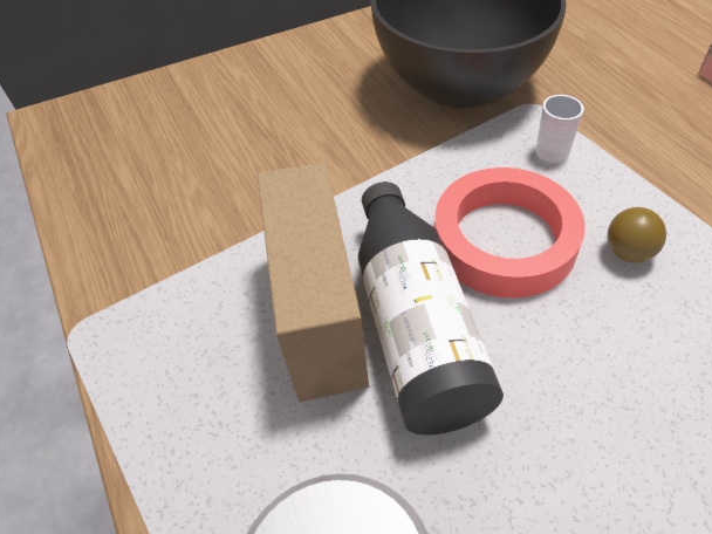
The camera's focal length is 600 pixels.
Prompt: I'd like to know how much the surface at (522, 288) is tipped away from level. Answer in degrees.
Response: 90

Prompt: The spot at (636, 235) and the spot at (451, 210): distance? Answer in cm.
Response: 13.0

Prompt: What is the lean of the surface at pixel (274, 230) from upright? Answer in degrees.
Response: 90

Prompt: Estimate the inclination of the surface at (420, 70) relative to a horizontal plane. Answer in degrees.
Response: 76

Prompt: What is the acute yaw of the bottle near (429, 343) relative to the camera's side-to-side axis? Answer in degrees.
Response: 78

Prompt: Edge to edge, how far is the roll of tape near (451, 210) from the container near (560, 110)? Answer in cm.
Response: 4.3

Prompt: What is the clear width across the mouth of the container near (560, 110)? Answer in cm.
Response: 2.9

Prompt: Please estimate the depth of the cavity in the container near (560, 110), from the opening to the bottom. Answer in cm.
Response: 3.9

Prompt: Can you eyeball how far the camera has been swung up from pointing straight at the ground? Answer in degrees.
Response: 39

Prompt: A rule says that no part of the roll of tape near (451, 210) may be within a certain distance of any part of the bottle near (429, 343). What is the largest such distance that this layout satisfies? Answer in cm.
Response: 0.5

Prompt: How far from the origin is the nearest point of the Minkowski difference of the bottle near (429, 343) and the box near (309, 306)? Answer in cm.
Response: 0.9

